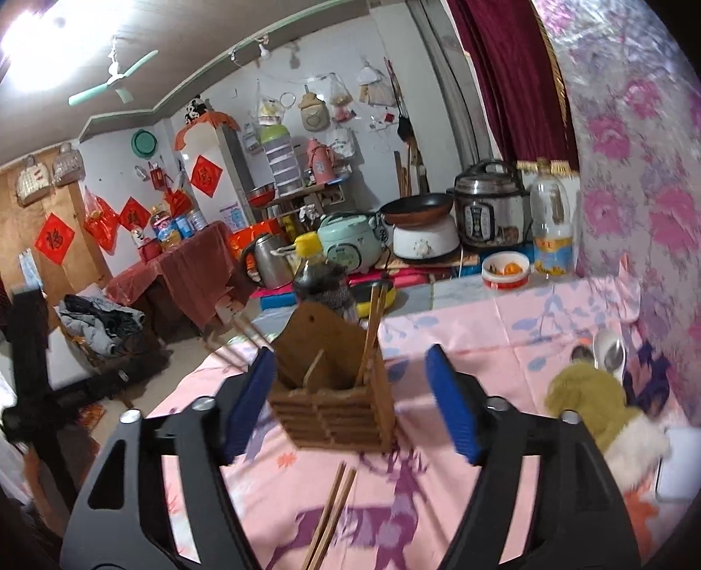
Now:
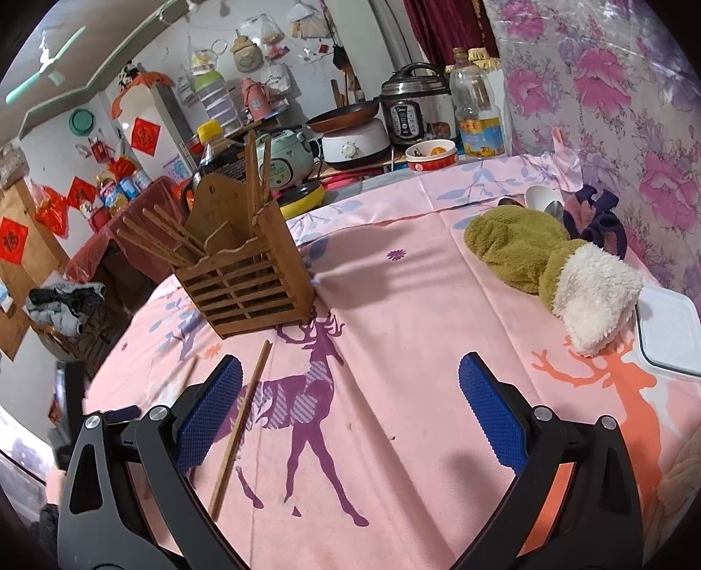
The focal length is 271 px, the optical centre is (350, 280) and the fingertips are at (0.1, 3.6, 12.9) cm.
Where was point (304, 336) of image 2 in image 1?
[387, 467]
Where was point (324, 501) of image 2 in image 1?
out of view
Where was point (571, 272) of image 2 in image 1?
[621, 440]
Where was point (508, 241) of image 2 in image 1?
[579, 405]
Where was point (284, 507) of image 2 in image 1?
out of view
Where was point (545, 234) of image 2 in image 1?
[608, 402]
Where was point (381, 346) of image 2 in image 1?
[461, 488]
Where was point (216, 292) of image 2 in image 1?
[304, 418]
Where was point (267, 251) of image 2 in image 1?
[372, 403]
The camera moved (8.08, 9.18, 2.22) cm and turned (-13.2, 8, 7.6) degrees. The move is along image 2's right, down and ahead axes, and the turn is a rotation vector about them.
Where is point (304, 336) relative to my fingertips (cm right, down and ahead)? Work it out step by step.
In image 1: (387, 467)
Lens distortion: too large to triangulate
Estimated depth ≈ 29.4 cm
Right of the camera ≈ -5.2 cm
Down from the camera ≈ 6.2 cm
Offset = (right, down, depth) - fingertips = (-5.2, 6.2, 29.4) - (0.1, 3.6, 12.9) = (-5.3, 2.6, 16.5) cm
Between the fingers? no
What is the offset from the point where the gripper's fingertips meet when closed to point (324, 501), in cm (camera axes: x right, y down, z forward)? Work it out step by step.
In image 1: out of view, so can't triangulate
Estimated depth ≈ 14.3 cm
Right of the camera ≈ -1.8 cm
Down from the camera ≈ 15.7 cm
Offset = (right, down, depth) - fingertips = (-1.8, 15.7, 14.3) - (0.1, 3.6, 12.9) = (-1.9, 12.1, 1.4) cm
Between the fingers? no
